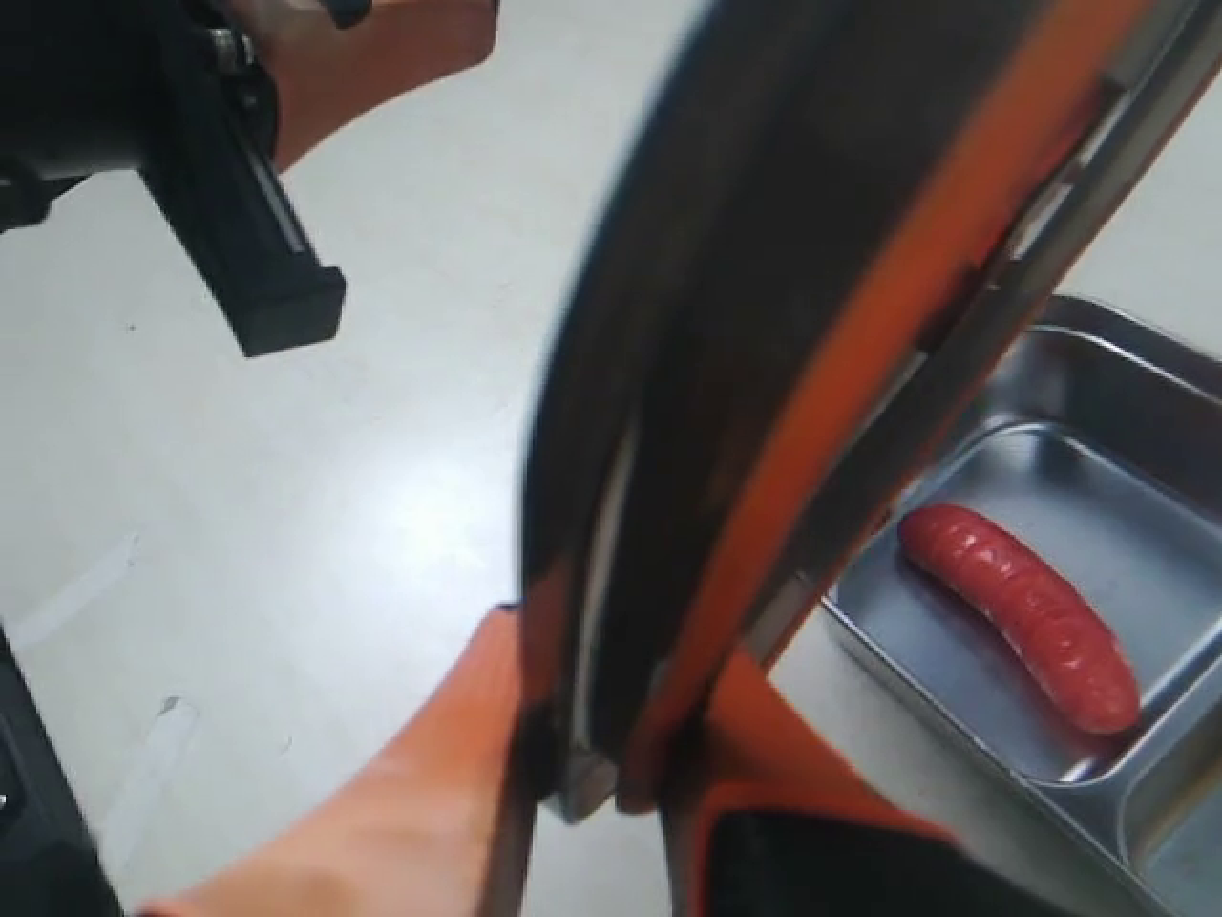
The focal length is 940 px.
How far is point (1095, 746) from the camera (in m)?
0.302
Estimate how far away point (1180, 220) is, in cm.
43.2
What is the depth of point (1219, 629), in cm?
31.4
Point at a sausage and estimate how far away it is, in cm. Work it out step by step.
Position in the image: (1022, 612)
Opposite edges: (1002, 637), (1064, 577)
Span in pixels = sqrt((1064 - 1002)**2 + (637 - 577)**2) = 86 px
Actual span ~ 2.9 cm
Depth = focal length * actual span / span in pixels = 940 * 2.9 / 86 = 31.7 cm
